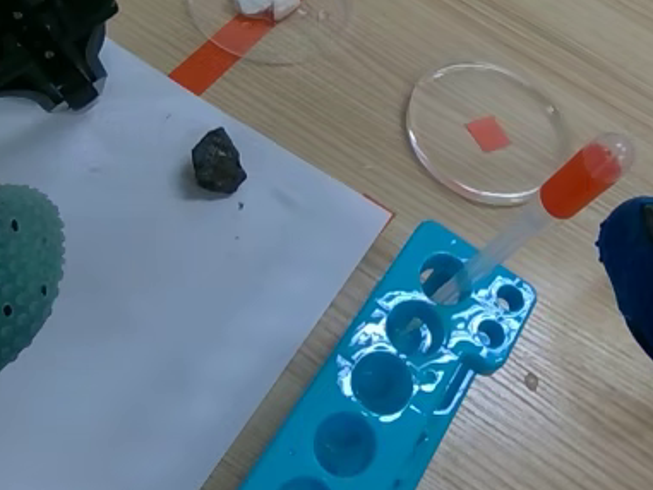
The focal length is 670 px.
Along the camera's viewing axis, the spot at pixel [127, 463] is 26.2 centimeters out.
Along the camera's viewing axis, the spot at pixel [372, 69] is 36.7 centimeters out.
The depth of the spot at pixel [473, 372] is 28.5 centimeters.
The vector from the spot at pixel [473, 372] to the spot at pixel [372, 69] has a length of 17.7 centimeters.
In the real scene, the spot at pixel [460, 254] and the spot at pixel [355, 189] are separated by 10.3 centimeters, point to point.
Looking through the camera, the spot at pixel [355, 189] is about 33.1 centimeters away.
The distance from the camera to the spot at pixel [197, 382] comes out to 27.8 centimeters.
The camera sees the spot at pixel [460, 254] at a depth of 23.8 centimeters.
